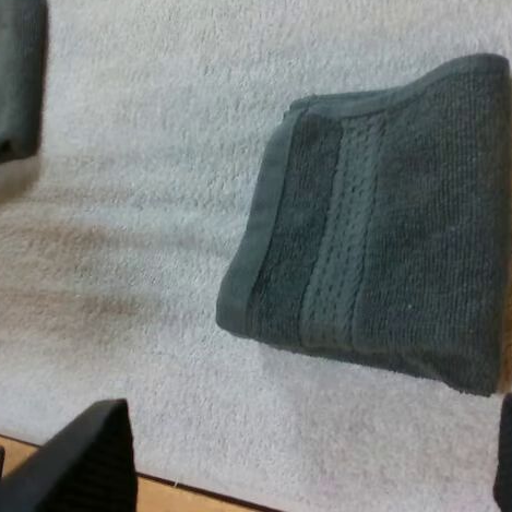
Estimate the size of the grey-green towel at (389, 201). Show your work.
True span ≈ 14.5 cm
Edge pixels: (352, 361), (419, 79)
Span in the image = √((419 − 352)² + (361 − 79)²) = 290 px
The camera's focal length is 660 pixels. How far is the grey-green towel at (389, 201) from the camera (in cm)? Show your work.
Distance from the camera = focal length × true span / span in the image = 660 × 14.5 / 290 = 33.0 cm
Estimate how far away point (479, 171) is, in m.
0.30
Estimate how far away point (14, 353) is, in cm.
52.3
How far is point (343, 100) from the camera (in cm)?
36.8
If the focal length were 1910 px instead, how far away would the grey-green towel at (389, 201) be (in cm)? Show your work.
Distance from the camera = focal length × true span / span in the image = 1910 × 14.5 / 290 = 95.5 cm
